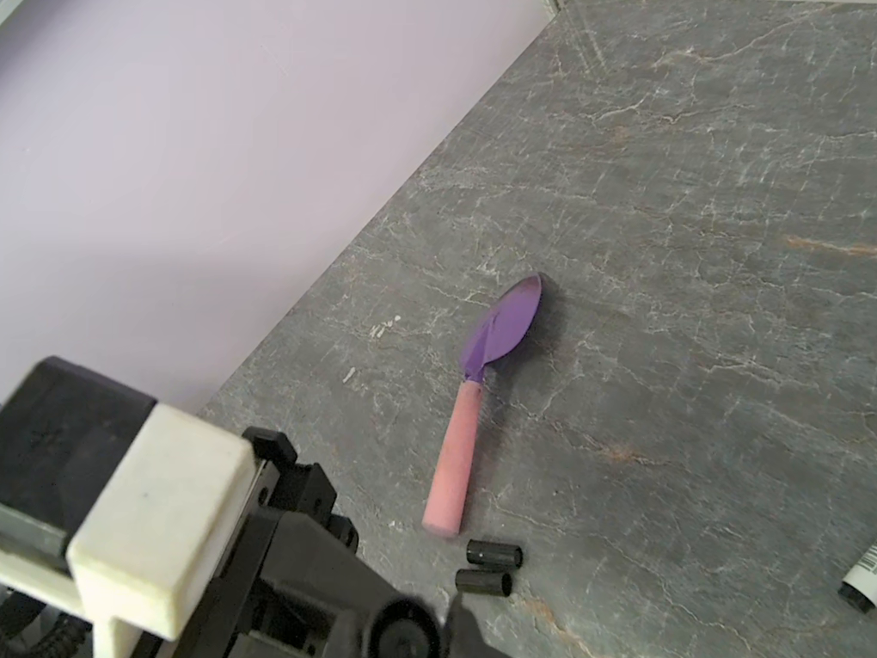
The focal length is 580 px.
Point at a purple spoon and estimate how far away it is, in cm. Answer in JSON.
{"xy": [500, 328], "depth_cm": 44.1}
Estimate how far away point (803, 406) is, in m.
0.31
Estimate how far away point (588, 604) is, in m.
0.32
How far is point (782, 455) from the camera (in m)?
0.30
